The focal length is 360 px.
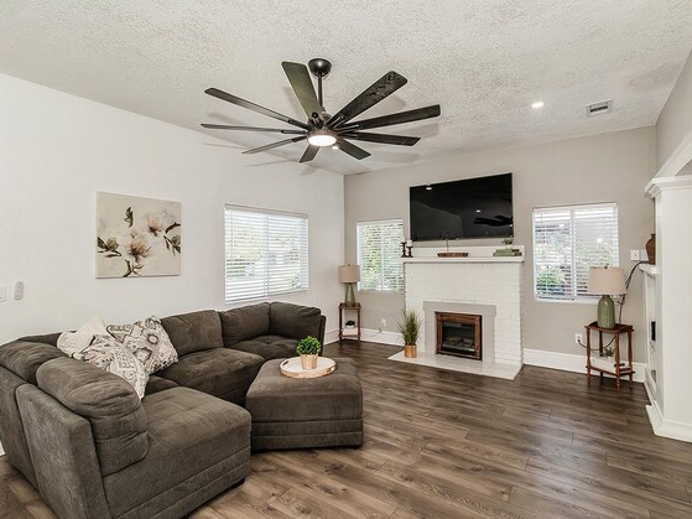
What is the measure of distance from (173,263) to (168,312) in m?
0.55

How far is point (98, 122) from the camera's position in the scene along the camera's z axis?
11.3ft

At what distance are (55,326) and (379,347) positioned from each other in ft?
13.6

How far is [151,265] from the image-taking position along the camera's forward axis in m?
3.84

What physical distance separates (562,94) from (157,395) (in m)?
4.25

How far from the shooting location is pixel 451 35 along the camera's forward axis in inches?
95.6

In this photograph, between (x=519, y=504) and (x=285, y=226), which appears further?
(x=285, y=226)

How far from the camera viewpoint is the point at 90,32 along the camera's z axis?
2.41m

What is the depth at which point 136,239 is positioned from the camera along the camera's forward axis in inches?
146

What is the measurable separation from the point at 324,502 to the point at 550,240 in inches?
163

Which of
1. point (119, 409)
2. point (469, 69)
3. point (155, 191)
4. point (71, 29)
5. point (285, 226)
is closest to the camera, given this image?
point (119, 409)

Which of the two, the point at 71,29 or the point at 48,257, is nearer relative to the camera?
the point at 71,29

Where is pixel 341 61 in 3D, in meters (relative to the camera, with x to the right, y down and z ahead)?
(-0.04, -1.49, 2.72)

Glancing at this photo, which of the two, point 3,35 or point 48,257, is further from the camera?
point 48,257

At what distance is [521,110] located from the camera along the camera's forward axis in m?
3.71

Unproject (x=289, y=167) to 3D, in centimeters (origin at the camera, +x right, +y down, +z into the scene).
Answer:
(-86, -140, 552)

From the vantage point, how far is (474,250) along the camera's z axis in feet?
17.1

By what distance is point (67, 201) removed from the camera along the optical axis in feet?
10.7

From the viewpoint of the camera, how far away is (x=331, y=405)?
2769 mm

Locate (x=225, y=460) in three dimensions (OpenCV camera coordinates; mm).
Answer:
(-744, 1245, 2262)

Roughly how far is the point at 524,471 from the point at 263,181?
4.41 m

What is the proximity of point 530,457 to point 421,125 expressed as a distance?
11.0ft

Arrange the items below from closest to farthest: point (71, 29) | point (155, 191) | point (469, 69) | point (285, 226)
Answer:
point (71, 29) → point (469, 69) → point (155, 191) → point (285, 226)
